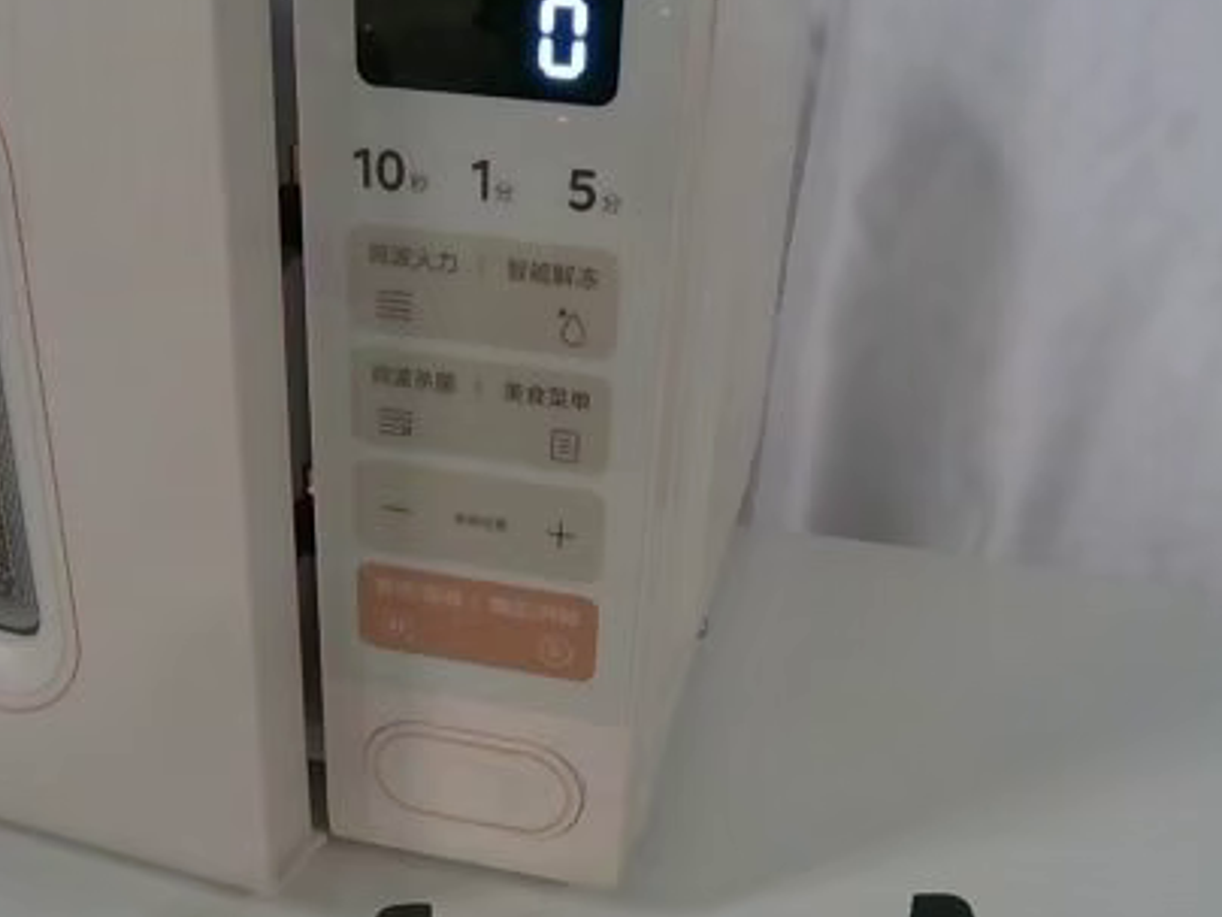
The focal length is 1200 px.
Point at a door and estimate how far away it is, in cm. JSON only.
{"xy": [131, 264], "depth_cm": 24.6}
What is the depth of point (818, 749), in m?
0.402
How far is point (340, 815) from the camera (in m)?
0.322
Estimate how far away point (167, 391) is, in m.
0.259
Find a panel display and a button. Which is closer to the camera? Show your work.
Panel display: at (567, 28), depth ≈ 22.3 cm
Button: at (476, 782), depth ≈ 30.5 cm
Depths: 22.3 < 30.5
Closer to the camera: panel display
